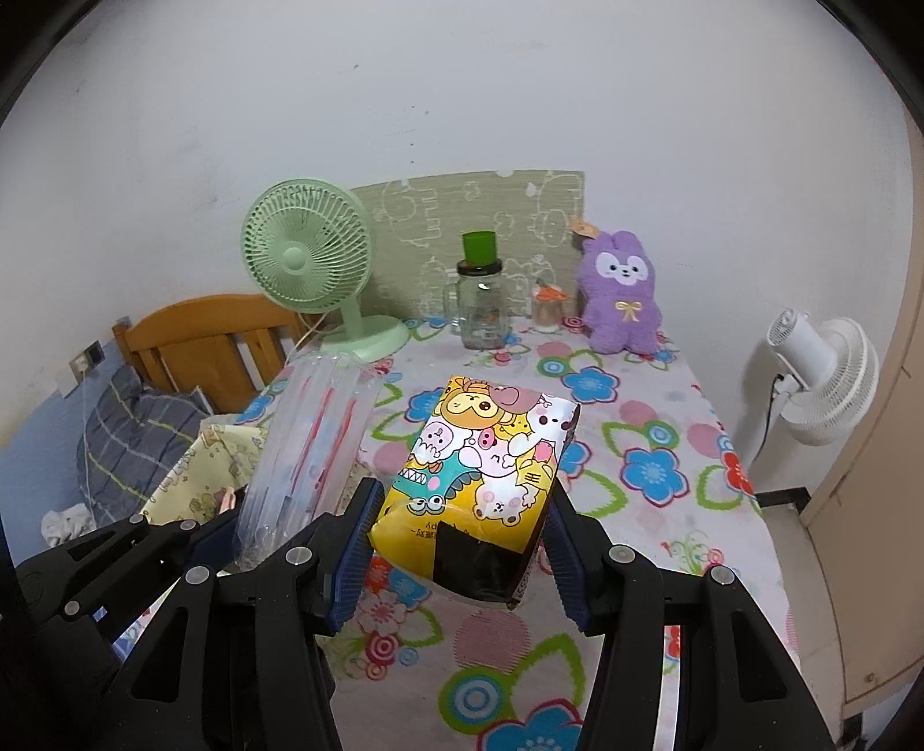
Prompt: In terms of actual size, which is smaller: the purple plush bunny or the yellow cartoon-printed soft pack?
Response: yellow cartoon-printed soft pack

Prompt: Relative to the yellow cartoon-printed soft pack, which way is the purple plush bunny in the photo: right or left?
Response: right

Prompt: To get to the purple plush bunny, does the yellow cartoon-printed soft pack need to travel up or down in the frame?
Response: up

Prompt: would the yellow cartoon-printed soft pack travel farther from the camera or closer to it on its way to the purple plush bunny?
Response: farther

